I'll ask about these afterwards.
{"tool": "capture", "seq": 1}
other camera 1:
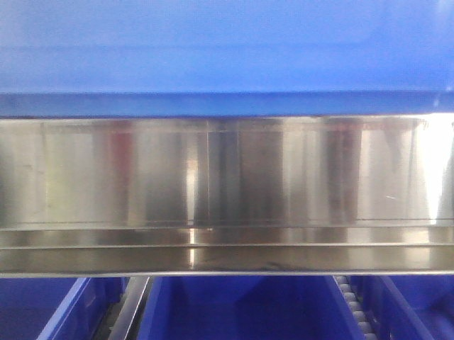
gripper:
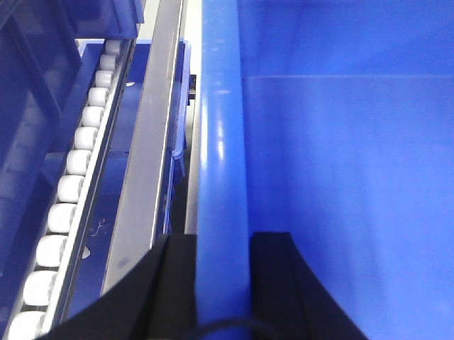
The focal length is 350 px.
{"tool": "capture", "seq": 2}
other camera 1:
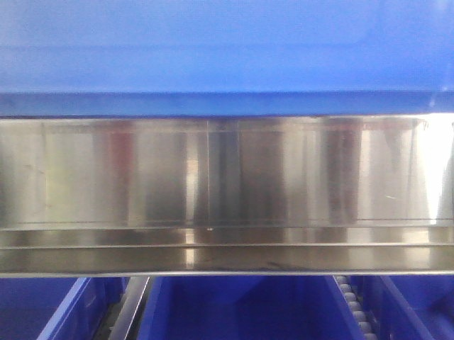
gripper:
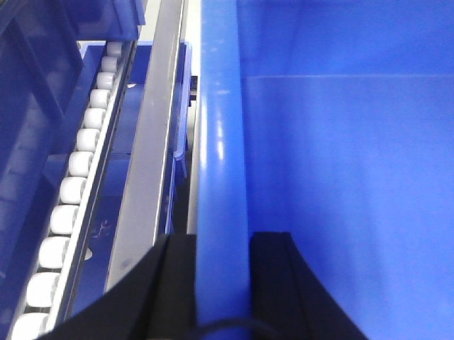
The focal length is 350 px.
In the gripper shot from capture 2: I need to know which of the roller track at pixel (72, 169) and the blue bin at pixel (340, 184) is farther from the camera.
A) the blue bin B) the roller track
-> B) the roller track
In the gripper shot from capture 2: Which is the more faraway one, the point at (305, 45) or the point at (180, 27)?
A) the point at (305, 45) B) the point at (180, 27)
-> B) the point at (180, 27)
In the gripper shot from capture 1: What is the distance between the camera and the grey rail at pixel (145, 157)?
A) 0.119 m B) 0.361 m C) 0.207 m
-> B) 0.361 m
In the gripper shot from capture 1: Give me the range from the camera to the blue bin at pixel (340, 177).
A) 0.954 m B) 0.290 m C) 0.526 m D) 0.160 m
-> B) 0.290 m
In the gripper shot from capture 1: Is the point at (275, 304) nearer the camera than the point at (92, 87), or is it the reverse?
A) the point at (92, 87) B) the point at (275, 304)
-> B) the point at (275, 304)
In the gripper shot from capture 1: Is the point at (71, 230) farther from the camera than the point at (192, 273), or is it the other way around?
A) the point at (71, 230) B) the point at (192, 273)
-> A) the point at (71, 230)
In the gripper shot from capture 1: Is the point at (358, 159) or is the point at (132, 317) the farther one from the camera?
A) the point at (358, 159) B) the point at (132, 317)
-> A) the point at (358, 159)
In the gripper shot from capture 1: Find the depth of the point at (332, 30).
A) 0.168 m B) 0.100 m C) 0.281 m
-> C) 0.281 m
